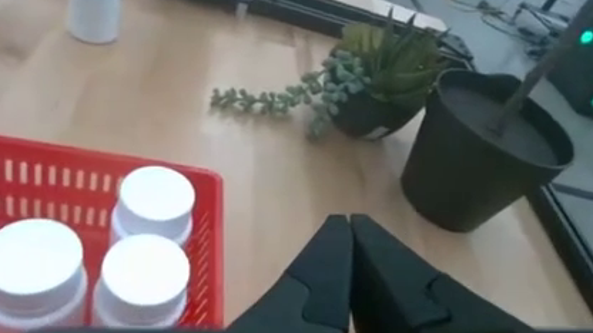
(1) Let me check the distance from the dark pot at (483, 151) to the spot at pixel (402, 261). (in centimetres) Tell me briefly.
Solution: Estimated: 27.2 centimetres.
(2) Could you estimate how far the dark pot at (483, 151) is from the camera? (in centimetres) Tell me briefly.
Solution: Somewhere near 32.6 centimetres.
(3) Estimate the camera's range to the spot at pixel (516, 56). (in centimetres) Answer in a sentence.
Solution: The depth is 341.3 centimetres.
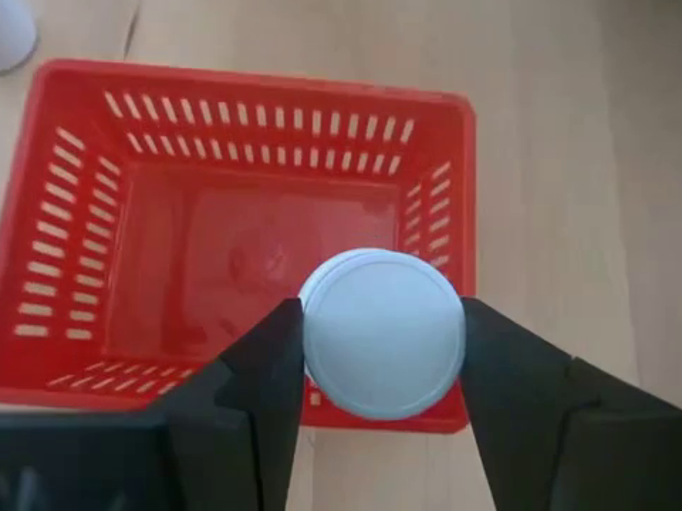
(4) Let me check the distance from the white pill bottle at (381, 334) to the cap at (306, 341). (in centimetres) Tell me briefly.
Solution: Estimated: 1.6 centimetres.
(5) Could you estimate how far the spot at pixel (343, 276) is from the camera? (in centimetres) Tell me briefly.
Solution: Somewhere near 10.0 centimetres.
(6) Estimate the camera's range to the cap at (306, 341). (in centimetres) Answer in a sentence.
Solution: The depth is 9.8 centimetres.
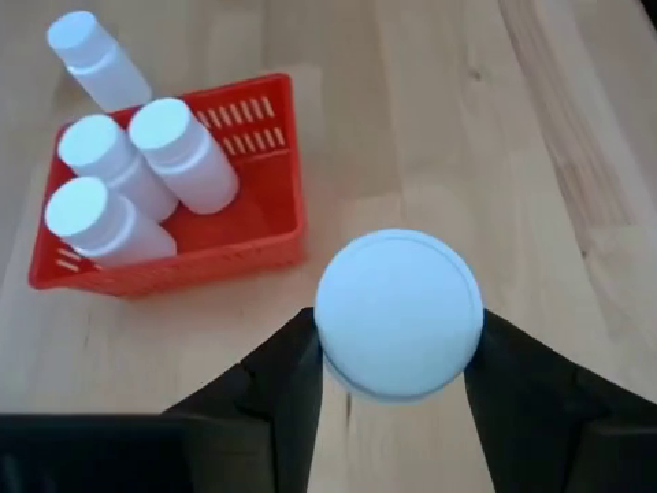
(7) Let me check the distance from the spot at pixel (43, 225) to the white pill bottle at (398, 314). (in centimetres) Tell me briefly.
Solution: Estimated: 23.0 centimetres.
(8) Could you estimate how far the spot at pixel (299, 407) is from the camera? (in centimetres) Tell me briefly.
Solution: Somewhere near 7.3 centimetres.
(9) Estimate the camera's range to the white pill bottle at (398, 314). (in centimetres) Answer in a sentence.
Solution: The depth is 8.8 centimetres.
